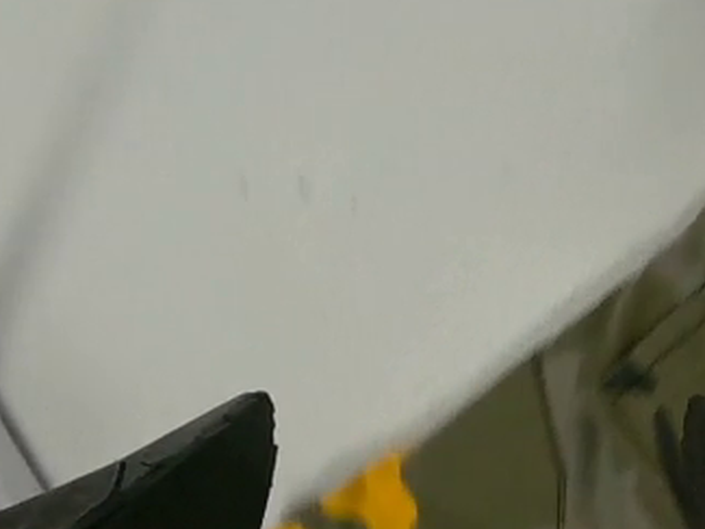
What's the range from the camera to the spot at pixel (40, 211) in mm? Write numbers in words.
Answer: five hundred seven millimetres
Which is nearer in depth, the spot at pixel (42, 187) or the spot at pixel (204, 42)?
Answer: the spot at pixel (204, 42)
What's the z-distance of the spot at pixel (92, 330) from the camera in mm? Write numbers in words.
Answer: four hundred eighty-five millimetres
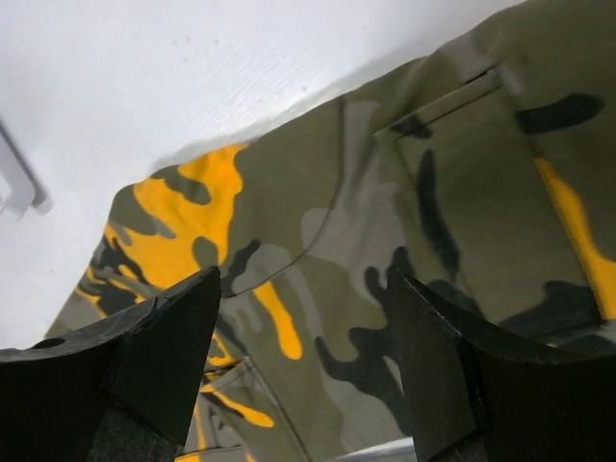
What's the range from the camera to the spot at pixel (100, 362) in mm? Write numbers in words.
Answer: sixty-seven millimetres
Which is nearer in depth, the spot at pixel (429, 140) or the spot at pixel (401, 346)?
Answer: the spot at pixel (401, 346)
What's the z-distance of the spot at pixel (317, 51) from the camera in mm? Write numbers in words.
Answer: two hundred eighteen millimetres
